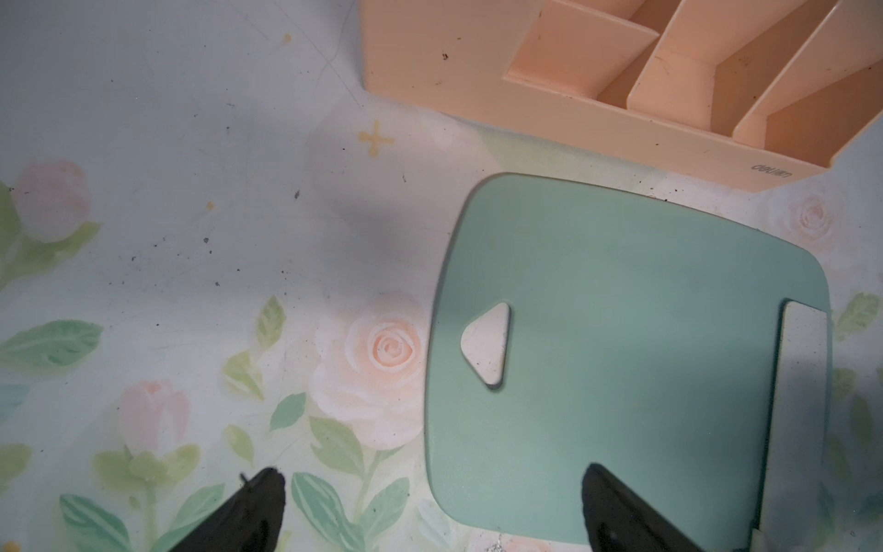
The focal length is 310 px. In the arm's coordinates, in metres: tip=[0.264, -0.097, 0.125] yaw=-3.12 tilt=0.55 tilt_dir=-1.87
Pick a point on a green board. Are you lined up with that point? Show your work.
Green board: pixel (645, 290)
Where the gripper would land: (403, 371)
Error right in the image ≈ 0.188 m
Error up in the image ≈ 0.053 m
Image right, in the arm's axes = (cos(yaw), sin(yaw)) = (cos(-3.12), sin(-3.12)) = (-1.000, -0.022)
Image up, in the arm's axes = (-sin(yaw), cos(yaw)) = (0.022, -1.000)
Move = error right × image right + error up × image up = 0.188 × (-1.000, -0.022) + 0.053 × (0.022, -1.000) = (-0.187, -0.057) m
Target = tip + move = (0.264, -0.097) + (-0.187, -0.057) = (0.077, -0.154) m
Length of the move = √((-0.187)² + (-0.057)²) = 0.195 m
Lined up (within 0.02 m)? 0.195 ≥ 0.02, so no
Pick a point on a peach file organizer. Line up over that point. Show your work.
Peach file organizer: pixel (731, 93)
Where the gripper would land: (403, 371)
Error right in the image ≈ 0.219 m
Error up in the image ≈ 0.178 m
Image right, in the arm's axes = (cos(yaw), sin(yaw)) = (cos(-3.12), sin(-3.12)) = (-1.000, -0.022)
Image up, in the arm's axes = (-sin(yaw), cos(yaw)) = (0.022, -1.000)
Move = error right × image right + error up × image up = 0.219 × (-1.000, -0.022) + 0.178 × (0.022, -1.000) = (-0.215, -0.183) m
Target = tip + move = (0.264, -0.097) + (-0.215, -0.183) = (0.049, -0.280) m
Length of the move = √((-0.215)² + (-0.183)²) = 0.282 m
Lined up before the move (within 0.02 m)? 0.282 ≥ 0.02, so no
